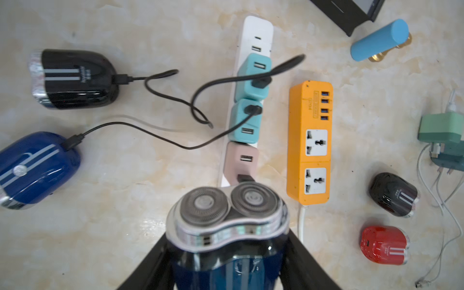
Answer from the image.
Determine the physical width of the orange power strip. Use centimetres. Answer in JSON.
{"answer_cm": 5.6}
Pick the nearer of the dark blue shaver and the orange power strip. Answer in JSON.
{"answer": "dark blue shaver"}
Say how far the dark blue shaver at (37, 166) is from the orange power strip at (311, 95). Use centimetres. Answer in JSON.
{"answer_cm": 31.1}
